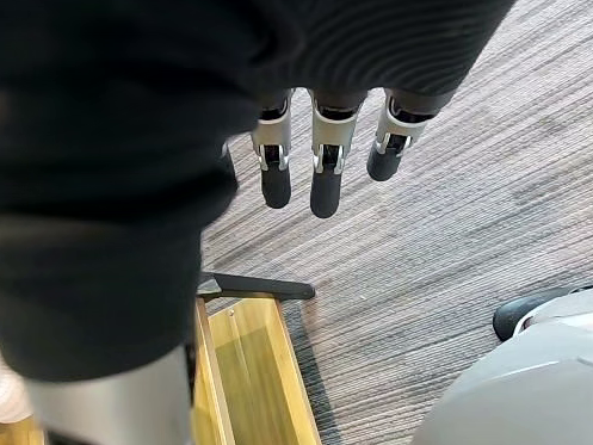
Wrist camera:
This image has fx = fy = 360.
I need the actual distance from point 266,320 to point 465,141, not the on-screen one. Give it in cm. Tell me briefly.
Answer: Roughly 42.6 cm.
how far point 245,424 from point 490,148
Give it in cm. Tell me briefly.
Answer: Somewhere around 55.8 cm.
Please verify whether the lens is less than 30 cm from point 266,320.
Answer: no
